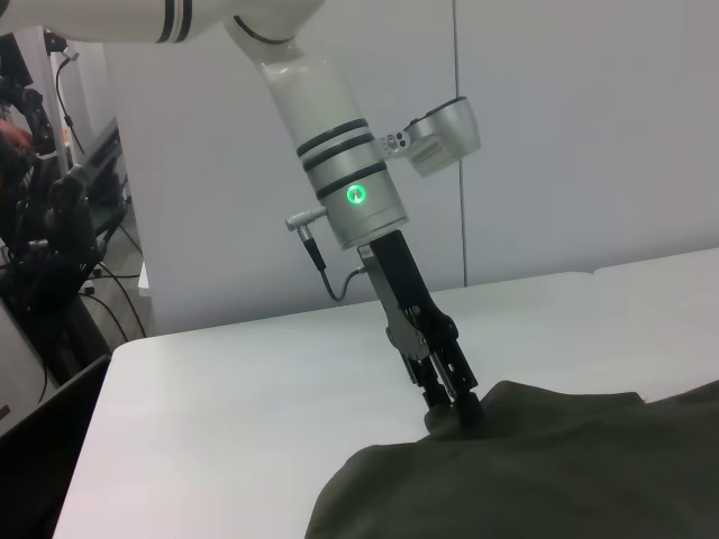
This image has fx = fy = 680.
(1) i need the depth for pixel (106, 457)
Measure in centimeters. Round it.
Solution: 56 cm
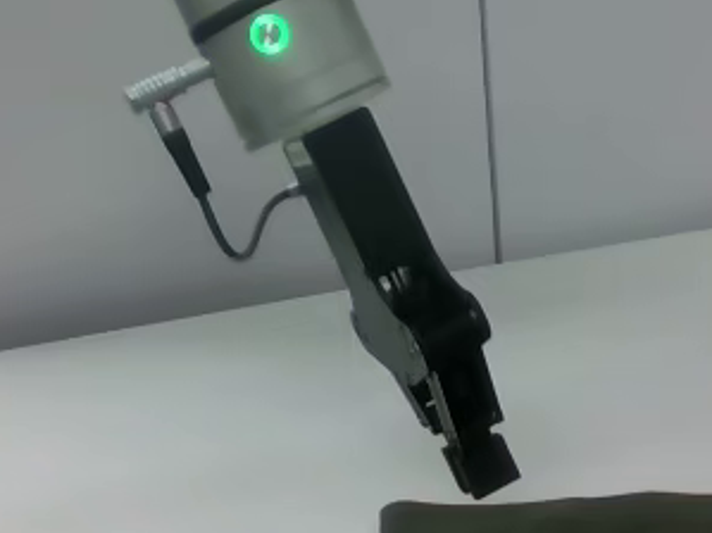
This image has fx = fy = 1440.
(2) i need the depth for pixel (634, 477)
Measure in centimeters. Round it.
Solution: 62 cm
